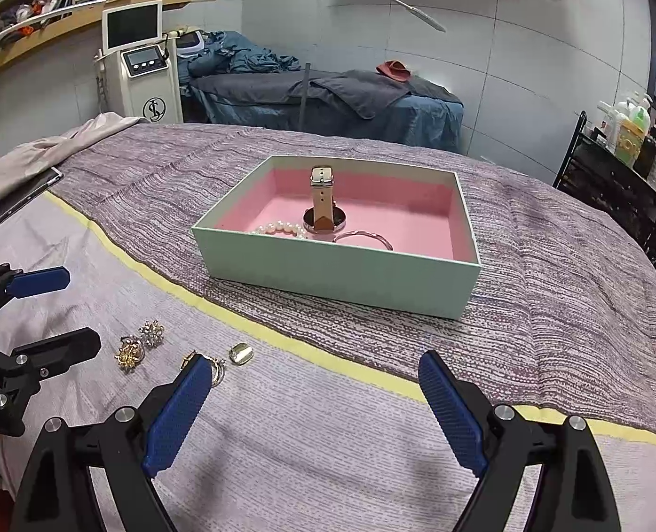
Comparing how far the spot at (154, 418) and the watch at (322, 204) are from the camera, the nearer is the spot at (154, 418).
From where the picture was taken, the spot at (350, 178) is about two hundred ninety-three millimetres away.
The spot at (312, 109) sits eight hundred forty-eight millimetres from the camera.
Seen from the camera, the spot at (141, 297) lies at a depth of two hundred three millimetres.
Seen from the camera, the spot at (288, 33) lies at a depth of one thousand six hundred forty millimetres.
